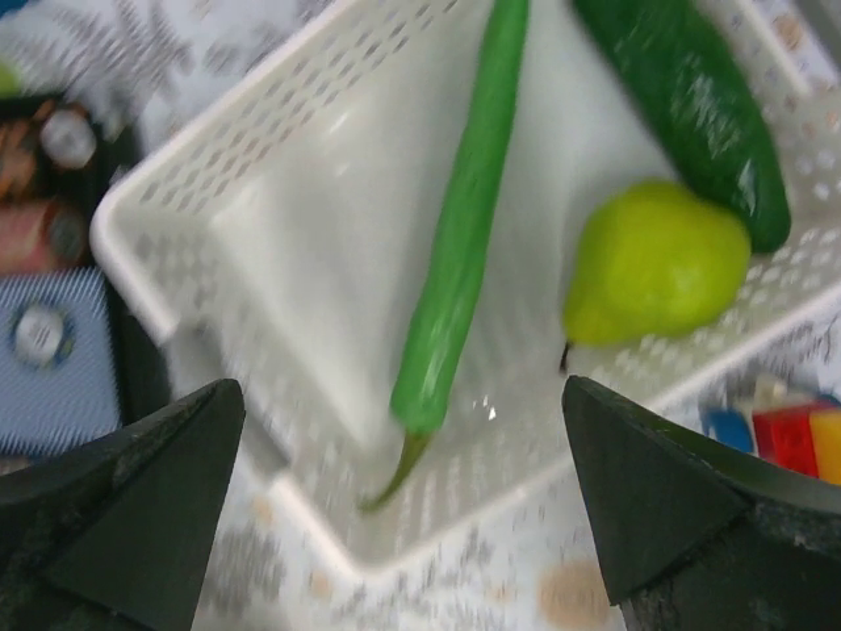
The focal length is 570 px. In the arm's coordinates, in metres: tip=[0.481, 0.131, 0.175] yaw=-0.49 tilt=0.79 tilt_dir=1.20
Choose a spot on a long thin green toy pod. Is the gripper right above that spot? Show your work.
Long thin green toy pod: pixel (435, 329)
Spot straight below the gripper: (439, 332)
Offset right in the image ≈ -0.001 m
Offset up in the image ≈ 0.002 m
Image right, in the arm's axes = (cos(yaw), sin(yaw)) = (cos(-0.49), sin(-0.49)) = (0.882, -0.471)
Image up, in the arm's axes = (-sin(yaw), cos(yaw)) = (0.471, 0.882)
Move = offset right * image right + offset up * image up = -0.001 * (0.882, -0.471) + 0.002 * (0.471, 0.882) = (0.000, 0.002) m
Target = tip + move = (0.481, 0.131) + (0.000, 0.002) = (0.481, 0.133) m
Distance to move = sqrt(0.000^2 + 0.002^2) = 0.002 m
Lined up (within 0.02 m)? 0.002 < 0.02, so yes
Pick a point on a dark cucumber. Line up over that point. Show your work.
Dark cucumber: pixel (668, 53)
Spot straight below the gripper: (439, 332)
Offset right in the image ≈ 0.104 m
Offset up in the image ≈ 0.127 m
Image right, in the arm's axes = (cos(yaw), sin(yaw)) = (cos(-0.49), sin(-0.49)) = (0.882, -0.471)
Image up, in the arm's axes = (-sin(yaw), cos(yaw)) = (0.471, 0.882)
Move = offset right * image right + offset up * image up = 0.104 * (0.882, -0.471) + 0.127 * (0.471, 0.882) = (0.152, 0.063) m
Target = tip + move = (0.481, 0.131) + (0.152, 0.063) = (0.633, 0.194) m
Distance to move = sqrt(0.152^2 + 0.063^2) = 0.165 m
Lined up to begin with (within 0.02 m)? 0.165 >= 0.02, so no
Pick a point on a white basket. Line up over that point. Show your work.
White basket: pixel (266, 224)
Spot straight below the gripper: (439, 332)
Offset right in the image ≈ -0.100 m
Offset up in the image ≈ 0.058 m
Image right, in the arm's axes = (cos(yaw), sin(yaw)) = (cos(-0.49), sin(-0.49)) = (0.882, -0.471)
Image up, in the arm's axes = (-sin(yaw), cos(yaw)) = (0.471, 0.882)
Move = offset right * image right + offset up * image up = -0.100 * (0.882, -0.471) + 0.058 * (0.471, 0.882) = (-0.061, 0.098) m
Target = tip + move = (0.481, 0.131) + (-0.061, 0.098) = (0.420, 0.229) m
Distance to move = sqrt((-0.061)^2 + 0.098^2) = 0.115 m
Lined up to begin with (within 0.02 m)? 0.115 >= 0.02, so no
